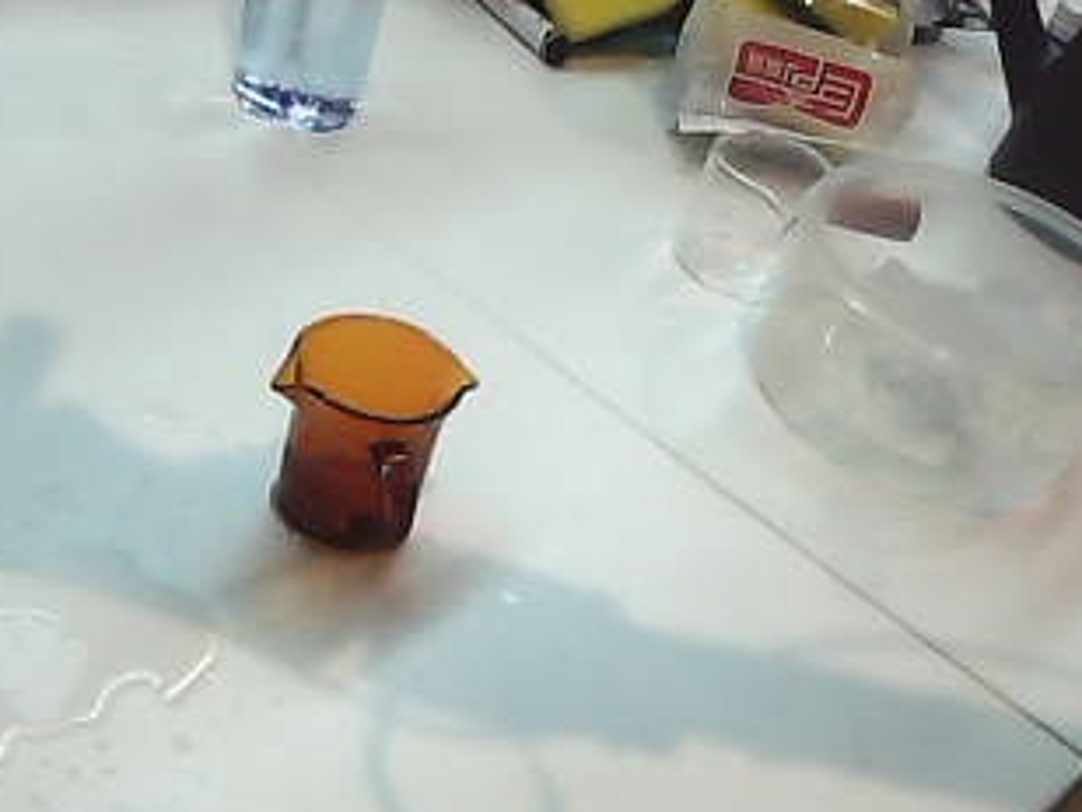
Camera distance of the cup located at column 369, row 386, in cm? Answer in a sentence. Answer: Seen from the camera, the cup located at column 369, row 386 lies at a depth of 53.1 centimeters.
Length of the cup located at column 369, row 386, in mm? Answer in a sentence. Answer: The real-world length of the cup located at column 369, row 386 comes to approximately 79 millimeters.
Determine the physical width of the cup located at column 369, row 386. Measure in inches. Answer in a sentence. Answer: The real width of the cup located at column 369, row 386 is roughly 2.0 inches.
